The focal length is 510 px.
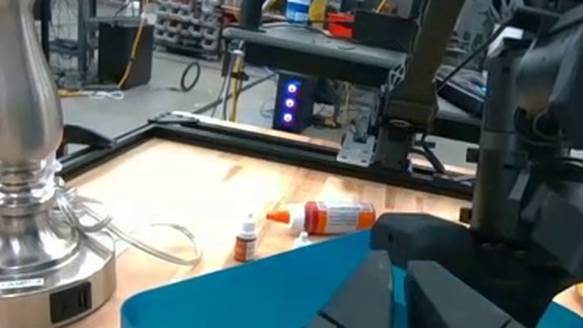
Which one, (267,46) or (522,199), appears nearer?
(522,199)

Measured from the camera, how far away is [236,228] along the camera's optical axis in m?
0.620

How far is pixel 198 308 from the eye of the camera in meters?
0.338

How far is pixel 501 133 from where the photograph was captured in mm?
290

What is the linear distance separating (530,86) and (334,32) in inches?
43.55

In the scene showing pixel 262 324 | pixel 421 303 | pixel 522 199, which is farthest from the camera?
pixel 262 324

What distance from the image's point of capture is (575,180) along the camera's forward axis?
0.272 metres

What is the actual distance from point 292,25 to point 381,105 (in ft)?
1.964

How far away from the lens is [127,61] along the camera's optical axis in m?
4.299

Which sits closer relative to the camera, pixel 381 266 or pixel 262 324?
pixel 381 266

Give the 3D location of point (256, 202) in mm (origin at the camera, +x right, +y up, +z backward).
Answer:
(-45, -53, -701)

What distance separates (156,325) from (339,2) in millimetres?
1284

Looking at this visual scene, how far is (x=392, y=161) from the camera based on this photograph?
0.849 meters

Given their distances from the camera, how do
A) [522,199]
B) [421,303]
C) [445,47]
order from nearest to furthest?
1. [421,303]
2. [522,199]
3. [445,47]

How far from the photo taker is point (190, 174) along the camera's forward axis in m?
0.759

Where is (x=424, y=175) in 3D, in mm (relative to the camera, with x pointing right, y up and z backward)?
(238, -21, -878)

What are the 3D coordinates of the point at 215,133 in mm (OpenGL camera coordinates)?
(-128, 52, -907)

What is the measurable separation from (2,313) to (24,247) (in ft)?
0.162

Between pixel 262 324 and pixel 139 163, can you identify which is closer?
pixel 262 324

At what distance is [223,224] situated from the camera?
2.066ft

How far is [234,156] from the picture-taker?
856mm

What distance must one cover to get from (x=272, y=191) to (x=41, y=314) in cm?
39.0

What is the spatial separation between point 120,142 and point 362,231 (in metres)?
0.497
